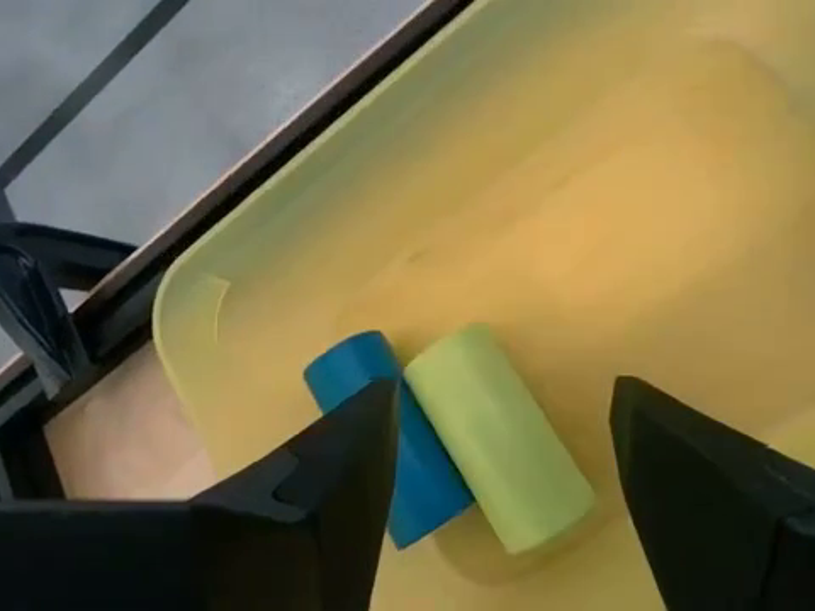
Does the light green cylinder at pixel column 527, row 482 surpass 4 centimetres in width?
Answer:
No
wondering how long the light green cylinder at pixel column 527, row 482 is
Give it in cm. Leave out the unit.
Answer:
6.0
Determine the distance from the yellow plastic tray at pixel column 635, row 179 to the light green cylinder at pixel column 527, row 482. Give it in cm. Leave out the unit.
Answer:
9.8
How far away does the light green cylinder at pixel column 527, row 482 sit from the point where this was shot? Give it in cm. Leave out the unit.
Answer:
14.4
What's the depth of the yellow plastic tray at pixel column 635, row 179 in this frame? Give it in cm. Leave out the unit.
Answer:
17.0
